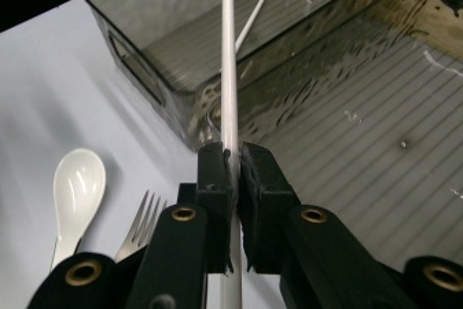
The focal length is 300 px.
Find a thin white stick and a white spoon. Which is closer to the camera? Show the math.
Thin white stick: at (231, 282), depth ≈ 8.4 cm
White spoon: at (78, 175), depth ≈ 23.1 cm
Depths: 8.4 < 23.1
Answer: thin white stick
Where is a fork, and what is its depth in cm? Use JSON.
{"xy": [138, 236], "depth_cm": 21.5}
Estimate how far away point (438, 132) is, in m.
0.231
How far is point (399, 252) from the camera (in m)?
0.189
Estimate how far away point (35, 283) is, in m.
0.206
